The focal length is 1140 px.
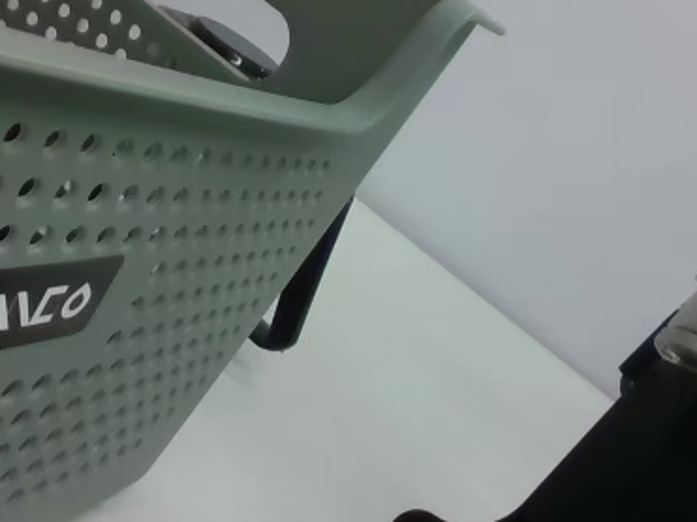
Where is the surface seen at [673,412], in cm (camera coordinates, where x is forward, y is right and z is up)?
(27.9, 7.6, -3.6)

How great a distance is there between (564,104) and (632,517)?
687mm

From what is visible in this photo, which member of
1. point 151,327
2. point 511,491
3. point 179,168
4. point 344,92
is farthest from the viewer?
point 511,491

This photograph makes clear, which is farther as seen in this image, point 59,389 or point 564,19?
point 564,19

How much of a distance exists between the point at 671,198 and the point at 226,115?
72.6cm

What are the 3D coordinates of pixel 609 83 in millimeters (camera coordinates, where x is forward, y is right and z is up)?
(912, 199, 136)

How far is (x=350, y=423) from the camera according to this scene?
554 mm

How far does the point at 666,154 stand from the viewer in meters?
0.898

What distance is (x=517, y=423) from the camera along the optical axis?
0.714 metres

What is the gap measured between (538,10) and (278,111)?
725 millimetres

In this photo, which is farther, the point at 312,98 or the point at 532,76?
the point at 532,76

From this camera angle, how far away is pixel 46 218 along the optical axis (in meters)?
0.209

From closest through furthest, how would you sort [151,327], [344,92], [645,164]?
1. [151,327]
2. [344,92]
3. [645,164]

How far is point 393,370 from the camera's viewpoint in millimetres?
658

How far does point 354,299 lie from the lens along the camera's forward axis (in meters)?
0.728

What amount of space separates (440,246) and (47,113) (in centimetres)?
79.5

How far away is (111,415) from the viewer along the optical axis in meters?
0.300

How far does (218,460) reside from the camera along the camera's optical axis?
0.443m

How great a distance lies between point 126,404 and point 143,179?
9.5 cm

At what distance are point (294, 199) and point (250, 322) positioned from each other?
61mm

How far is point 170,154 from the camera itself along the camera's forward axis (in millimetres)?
231

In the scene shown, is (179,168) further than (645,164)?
No

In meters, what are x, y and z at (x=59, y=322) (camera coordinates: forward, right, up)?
(0.238, -0.061, -0.013)
